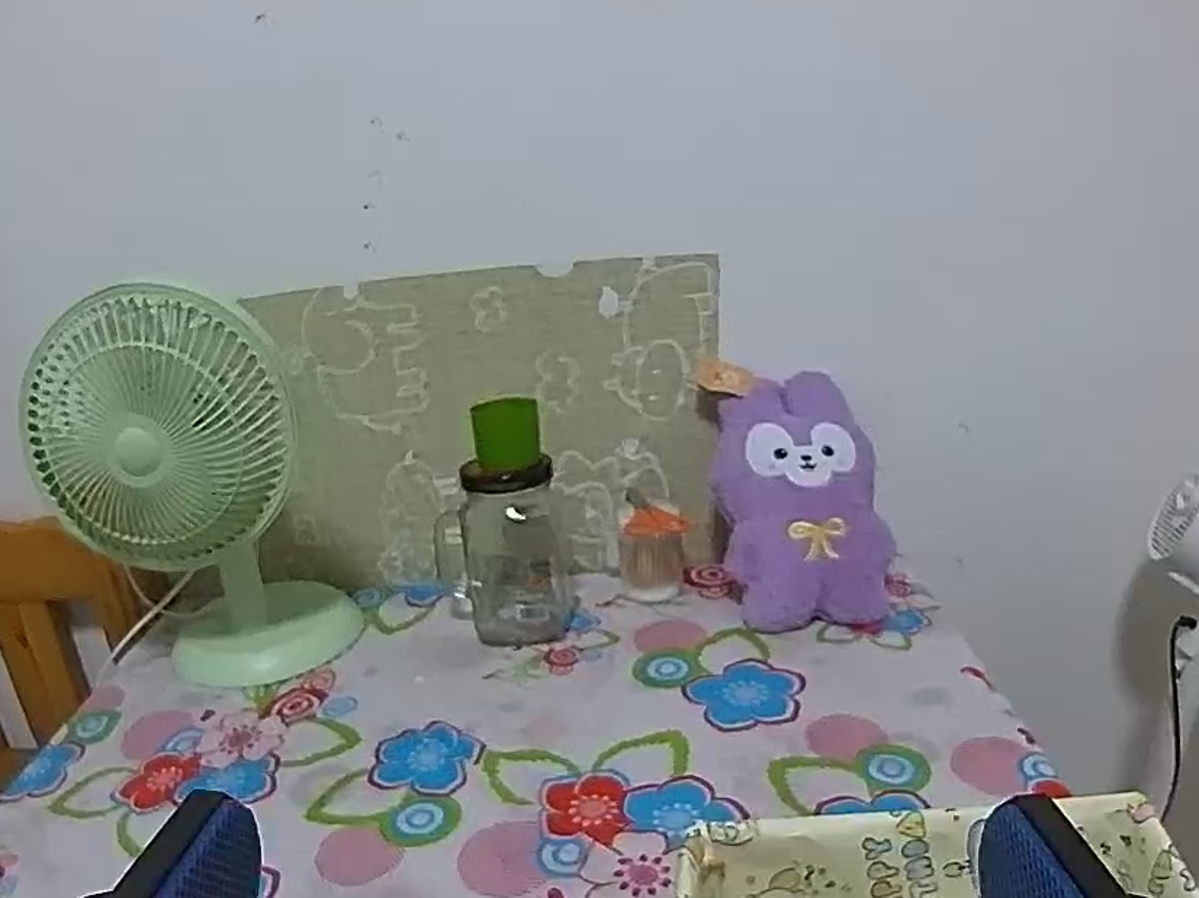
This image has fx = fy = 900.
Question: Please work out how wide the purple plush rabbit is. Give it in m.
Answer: 0.121

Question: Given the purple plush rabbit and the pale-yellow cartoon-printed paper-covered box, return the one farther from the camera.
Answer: purple plush rabbit

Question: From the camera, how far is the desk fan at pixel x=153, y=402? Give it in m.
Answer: 0.538

